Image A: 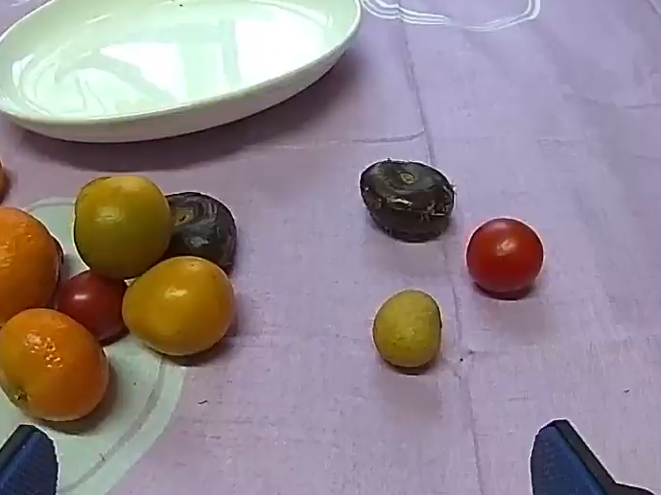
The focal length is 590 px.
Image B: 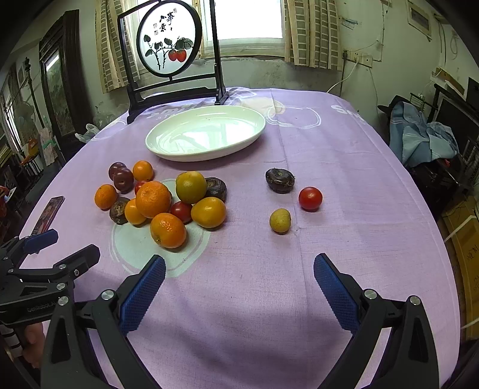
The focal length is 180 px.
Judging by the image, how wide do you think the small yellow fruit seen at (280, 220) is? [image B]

In reality, the small yellow fruit seen at (280, 220) is 1.0in wide.

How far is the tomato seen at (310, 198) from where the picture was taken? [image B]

The camera is separated from the tomato seen at (310, 198) by 8.5in.

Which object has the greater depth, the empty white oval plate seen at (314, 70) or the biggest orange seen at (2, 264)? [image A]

Comparing the empty white oval plate seen at (314, 70) with the biggest orange seen at (2, 264), the object at greater depth is the empty white oval plate.

